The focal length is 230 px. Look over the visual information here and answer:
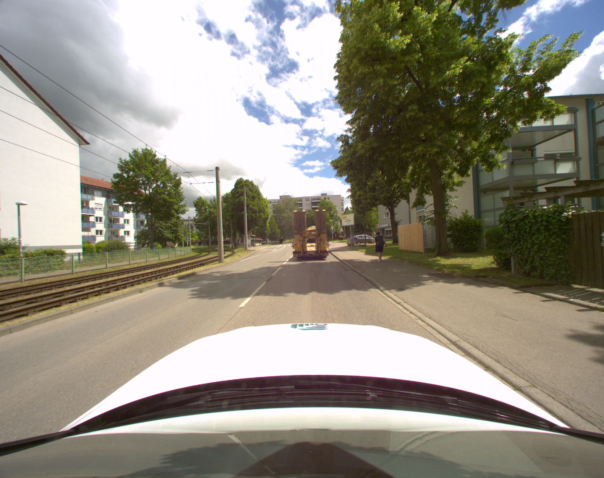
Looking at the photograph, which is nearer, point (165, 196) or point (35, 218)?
point (35, 218)

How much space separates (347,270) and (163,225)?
125 feet

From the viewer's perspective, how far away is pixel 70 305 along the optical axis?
6031 millimetres

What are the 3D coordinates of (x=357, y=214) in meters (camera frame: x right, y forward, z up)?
(6.88, 30.46, 3.14)

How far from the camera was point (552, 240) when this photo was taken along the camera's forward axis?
5540 millimetres

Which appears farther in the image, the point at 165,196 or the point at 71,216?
the point at 165,196

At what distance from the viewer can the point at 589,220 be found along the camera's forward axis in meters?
4.93

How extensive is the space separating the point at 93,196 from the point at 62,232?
32.8 m

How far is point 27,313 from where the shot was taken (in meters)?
5.50

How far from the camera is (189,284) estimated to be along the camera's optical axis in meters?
8.20

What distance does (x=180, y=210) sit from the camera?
115 ft

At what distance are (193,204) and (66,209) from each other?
4661 centimetres

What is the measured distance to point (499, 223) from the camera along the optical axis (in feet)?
22.7

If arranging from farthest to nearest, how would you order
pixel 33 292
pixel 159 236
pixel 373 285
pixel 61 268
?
pixel 159 236
pixel 61 268
pixel 33 292
pixel 373 285

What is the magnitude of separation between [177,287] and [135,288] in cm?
169

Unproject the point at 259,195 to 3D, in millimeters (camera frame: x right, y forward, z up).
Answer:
(-10007, 48134, 8929)

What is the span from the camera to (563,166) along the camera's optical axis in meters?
12.3

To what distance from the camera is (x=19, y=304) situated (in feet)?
21.6

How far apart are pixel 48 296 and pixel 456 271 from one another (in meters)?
13.7

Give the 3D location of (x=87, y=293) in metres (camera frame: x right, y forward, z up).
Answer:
(-6.93, 7.14, -1.75)

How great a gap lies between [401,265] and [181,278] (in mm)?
9491

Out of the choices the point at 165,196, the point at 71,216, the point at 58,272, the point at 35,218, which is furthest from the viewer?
the point at 165,196

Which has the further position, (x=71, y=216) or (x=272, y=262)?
(x=71, y=216)
